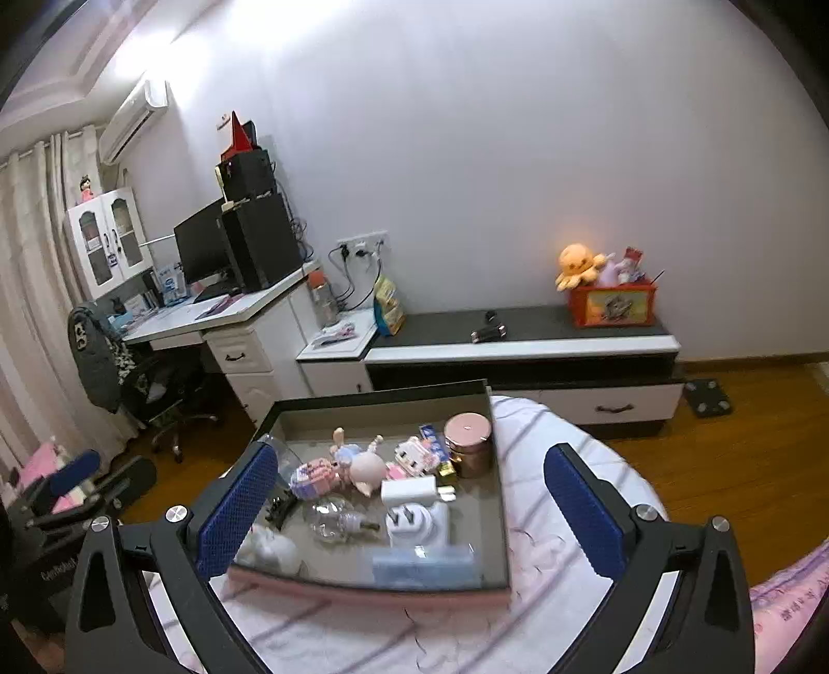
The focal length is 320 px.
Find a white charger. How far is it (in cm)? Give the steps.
Position in the image: (414, 490)
Edge pixels: (380, 495), (437, 488)
Size in pixels = √((437 − 380)² + (495 − 488)²) = 57 px
True size ≈ 4.9 cm
Depth = focal length × true size / size in pixels = 320 × 4.9 / 57 = 27.5 cm
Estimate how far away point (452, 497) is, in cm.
28.2
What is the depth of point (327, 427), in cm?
40.6
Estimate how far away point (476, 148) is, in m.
1.00
